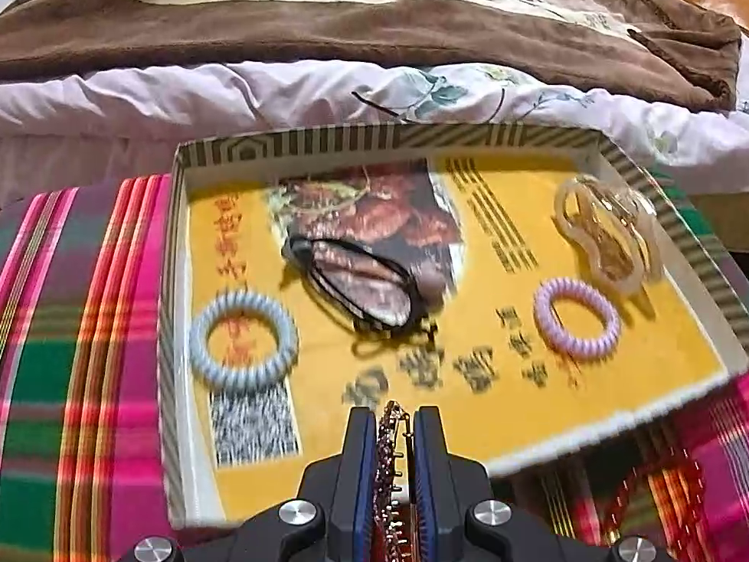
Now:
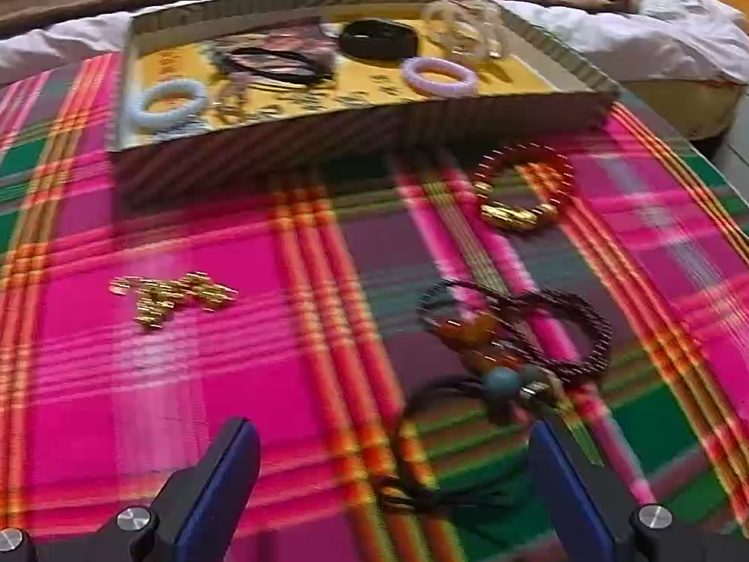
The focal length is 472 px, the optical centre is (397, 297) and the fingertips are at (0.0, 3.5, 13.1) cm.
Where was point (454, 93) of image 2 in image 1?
[598, 359]
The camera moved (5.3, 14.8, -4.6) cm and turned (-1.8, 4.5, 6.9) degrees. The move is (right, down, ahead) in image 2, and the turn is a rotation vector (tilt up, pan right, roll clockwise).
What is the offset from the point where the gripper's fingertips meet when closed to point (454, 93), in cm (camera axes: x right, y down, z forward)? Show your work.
In image 1: (598, 359)
Lens distortion: too large to triangulate
Estimated depth ≈ 29.4 cm
Right of the camera ≈ 3.8 cm
Down from the camera ≈ -13.7 cm
Offset = (right, down, depth) - fingertips = (3.8, -13.7, 29.4) - (0.0, 3.5, 13.1) = (3.8, -17.2, 16.3) cm
Would closing now pinch that exact spot? no
